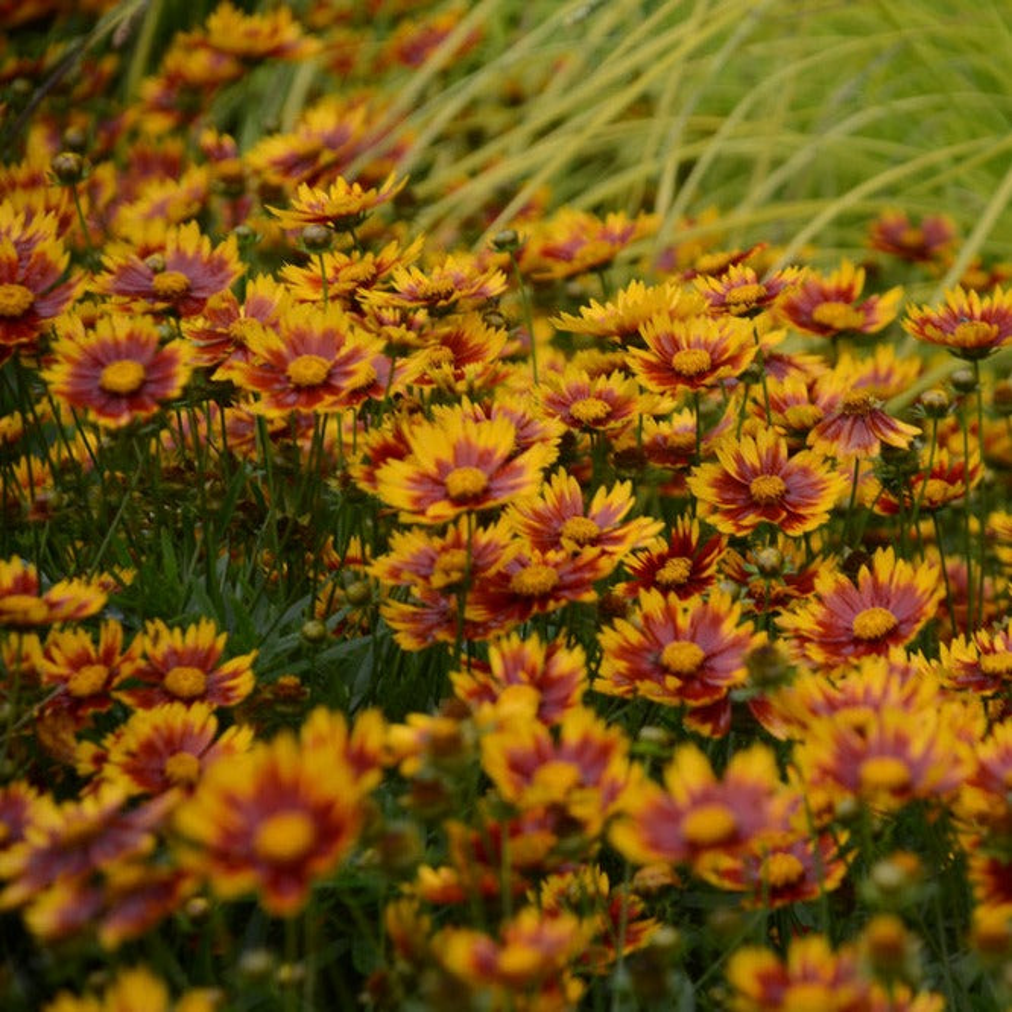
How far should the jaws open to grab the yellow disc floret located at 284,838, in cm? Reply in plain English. Probably around 1.3 centimeters.
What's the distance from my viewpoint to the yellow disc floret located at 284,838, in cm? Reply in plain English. Approximately 45.8 centimeters.
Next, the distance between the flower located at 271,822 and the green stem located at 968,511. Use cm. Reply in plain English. Roughly 40.0 centimeters.
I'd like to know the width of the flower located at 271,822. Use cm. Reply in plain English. Roughly 4.0 centimeters.
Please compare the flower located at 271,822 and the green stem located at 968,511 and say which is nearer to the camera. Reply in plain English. That would be the flower.
